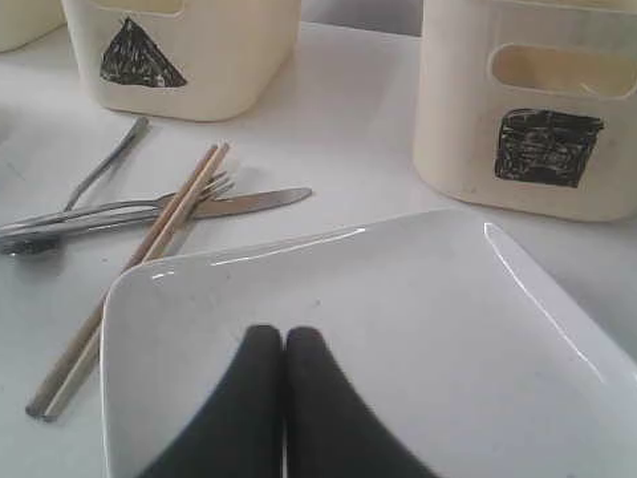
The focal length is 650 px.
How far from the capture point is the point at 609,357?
361 mm

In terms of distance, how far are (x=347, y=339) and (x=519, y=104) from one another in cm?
18.7

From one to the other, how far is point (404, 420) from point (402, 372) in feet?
0.100

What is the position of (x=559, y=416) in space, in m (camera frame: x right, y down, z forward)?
(0.115, 0.084, 0.330)

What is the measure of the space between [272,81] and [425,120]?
8.96 inches

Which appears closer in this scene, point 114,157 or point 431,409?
point 431,409

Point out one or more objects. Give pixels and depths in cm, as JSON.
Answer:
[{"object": "large white plate", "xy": [413, 302], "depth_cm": 39.2}]

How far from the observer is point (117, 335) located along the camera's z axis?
1.168 feet

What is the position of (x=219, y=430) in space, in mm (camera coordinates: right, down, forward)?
(-12, 24, 83)

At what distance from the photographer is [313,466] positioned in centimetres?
7.6

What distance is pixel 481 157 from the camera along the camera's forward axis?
0.455 metres

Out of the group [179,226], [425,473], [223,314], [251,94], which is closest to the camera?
[425,473]

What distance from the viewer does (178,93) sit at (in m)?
0.547

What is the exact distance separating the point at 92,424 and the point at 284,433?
0.242m

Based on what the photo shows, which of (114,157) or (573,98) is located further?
(114,157)

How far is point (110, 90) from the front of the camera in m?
0.562

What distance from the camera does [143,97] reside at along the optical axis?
0.557 metres

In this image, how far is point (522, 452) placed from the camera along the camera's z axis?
312mm
